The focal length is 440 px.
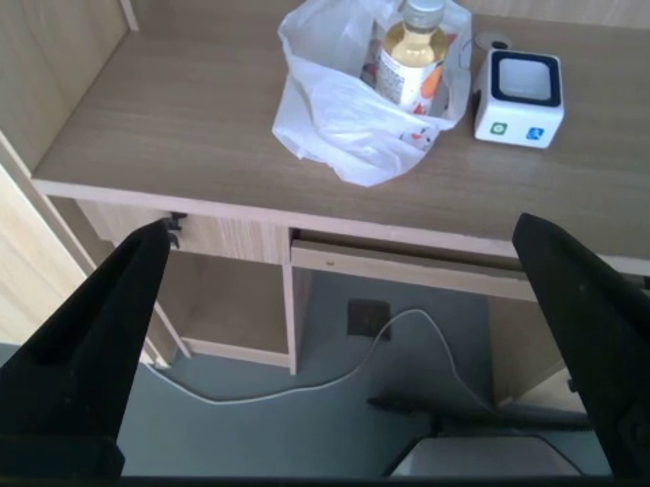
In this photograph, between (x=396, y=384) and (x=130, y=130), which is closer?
(x=130, y=130)

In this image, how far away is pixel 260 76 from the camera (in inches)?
25.45

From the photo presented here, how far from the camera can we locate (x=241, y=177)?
0.532 m

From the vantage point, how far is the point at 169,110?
1.954ft

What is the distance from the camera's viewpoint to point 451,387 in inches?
42.86

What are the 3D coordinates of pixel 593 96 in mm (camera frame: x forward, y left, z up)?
(653, -369, 202)

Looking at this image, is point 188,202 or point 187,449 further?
point 187,449

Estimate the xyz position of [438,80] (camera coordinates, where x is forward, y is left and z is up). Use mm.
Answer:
(509, -123, 178)

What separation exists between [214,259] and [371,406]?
20.27 inches

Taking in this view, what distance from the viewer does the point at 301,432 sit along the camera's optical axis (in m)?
1.012

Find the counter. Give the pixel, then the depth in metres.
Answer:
(203,149), 0.556 metres

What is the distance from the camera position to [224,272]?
3.619 ft

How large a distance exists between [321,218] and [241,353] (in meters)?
0.639

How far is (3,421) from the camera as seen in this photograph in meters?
0.068

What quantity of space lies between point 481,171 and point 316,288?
2.393 ft

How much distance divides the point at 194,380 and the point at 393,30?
0.890 meters

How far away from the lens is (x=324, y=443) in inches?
39.41
